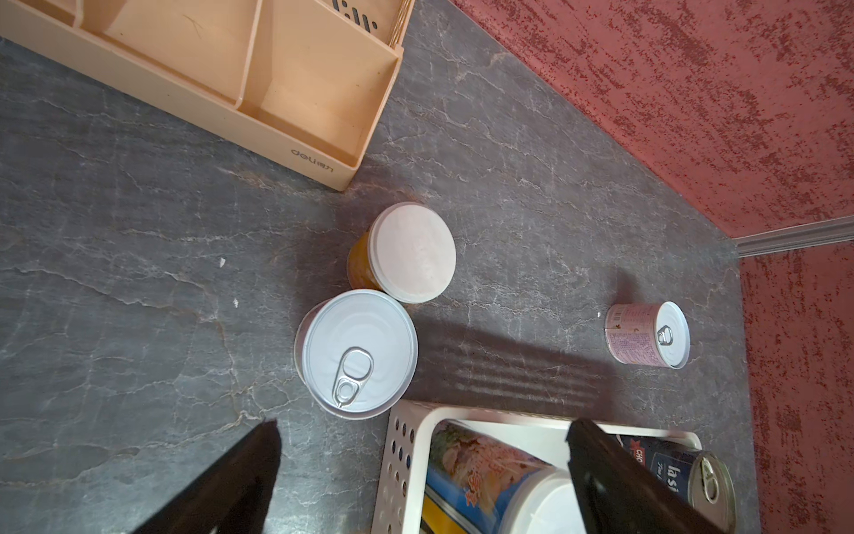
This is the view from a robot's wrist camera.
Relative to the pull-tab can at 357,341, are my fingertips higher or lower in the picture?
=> The fingertips are lower in the picture.
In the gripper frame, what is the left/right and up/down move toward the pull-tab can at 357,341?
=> The alignment correction needed for the pull-tab can at 357,341 in the gripper frame is 4.3 centimetres to the left and 4.1 centimetres down.
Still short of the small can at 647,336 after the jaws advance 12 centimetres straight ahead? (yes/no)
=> yes
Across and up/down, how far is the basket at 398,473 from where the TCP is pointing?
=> The move is 1.7 centimetres to the left and 12.6 centimetres down.
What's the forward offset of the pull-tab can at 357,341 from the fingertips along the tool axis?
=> Something like 8.9 centimetres.
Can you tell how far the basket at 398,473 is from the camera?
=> Its depth is about 20.7 centimetres.
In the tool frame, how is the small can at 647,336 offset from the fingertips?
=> Measured from the fingertips in the end effector's frame, the small can at 647,336 lies 26.7 centimetres to the right, 14.4 centimetres down and 22.0 centimetres forward.
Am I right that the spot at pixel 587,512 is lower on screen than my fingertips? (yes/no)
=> Yes.
